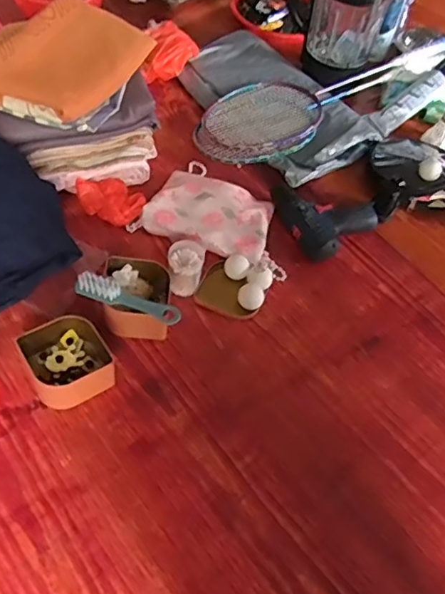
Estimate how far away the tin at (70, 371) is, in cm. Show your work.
Edges: (47, 322), (86, 402)
Physical span ≈ 11.9 cm
Apparent span = sqrt((86 - 47)^2 + (402 - 322)^2) = 89 px
Focal length ≈ 570 px
Distance from the camera = focal length * physical span / apparent span = 570 * 11.9 / 89 = 76.2 cm
